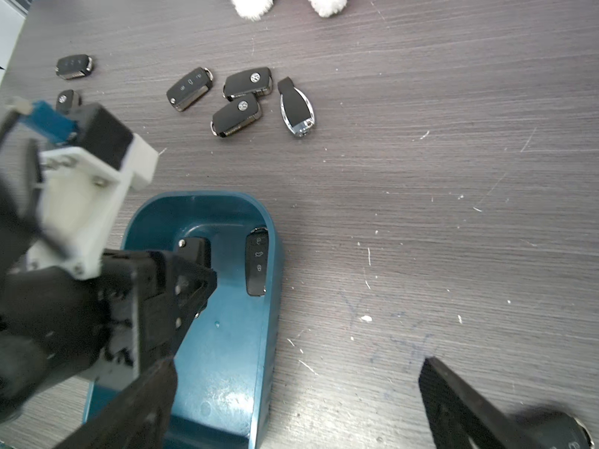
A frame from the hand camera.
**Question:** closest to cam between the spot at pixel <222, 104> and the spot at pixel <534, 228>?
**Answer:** Measured from the camera, the closer of the spot at pixel <222, 104> and the spot at pixel <534, 228> is the spot at pixel <534, 228>.

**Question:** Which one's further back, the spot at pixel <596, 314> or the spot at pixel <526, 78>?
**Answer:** Looking at the spot at pixel <596, 314> and the spot at pixel <526, 78>, the one further back is the spot at pixel <526, 78>.

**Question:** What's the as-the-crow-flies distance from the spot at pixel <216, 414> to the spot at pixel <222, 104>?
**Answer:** The segment joining the spot at pixel <216, 414> and the spot at pixel <222, 104> has a length of 13.9 in.

